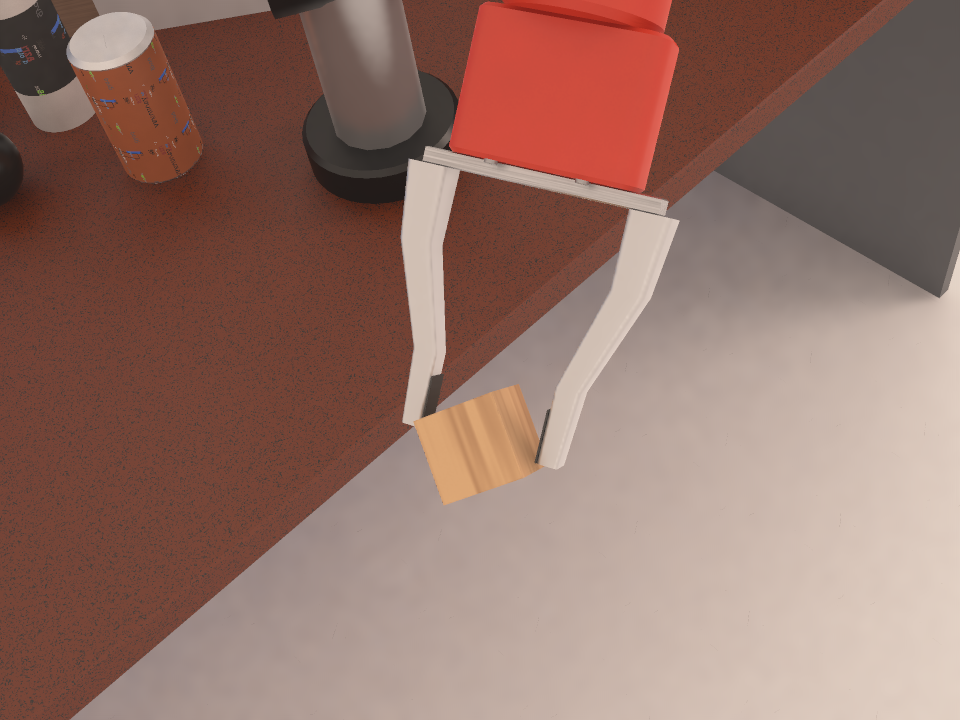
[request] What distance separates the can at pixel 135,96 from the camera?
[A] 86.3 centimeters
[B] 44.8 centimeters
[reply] [A] 86.3 centimeters
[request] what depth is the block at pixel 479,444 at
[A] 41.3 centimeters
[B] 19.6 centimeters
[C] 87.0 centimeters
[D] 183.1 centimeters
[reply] [A] 41.3 centimeters
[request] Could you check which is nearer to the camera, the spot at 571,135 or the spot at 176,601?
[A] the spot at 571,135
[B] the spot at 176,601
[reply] [A] the spot at 571,135
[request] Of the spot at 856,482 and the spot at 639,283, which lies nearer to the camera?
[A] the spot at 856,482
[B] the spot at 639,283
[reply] [B] the spot at 639,283
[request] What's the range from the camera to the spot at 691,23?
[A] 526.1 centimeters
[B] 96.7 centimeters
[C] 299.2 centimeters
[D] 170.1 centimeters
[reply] [B] 96.7 centimeters
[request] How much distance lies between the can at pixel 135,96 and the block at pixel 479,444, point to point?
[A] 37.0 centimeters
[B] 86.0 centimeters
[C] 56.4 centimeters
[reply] [C] 56.4 centimeters
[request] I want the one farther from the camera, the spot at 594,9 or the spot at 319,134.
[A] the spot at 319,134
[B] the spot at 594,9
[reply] [A] the spot at 319,134
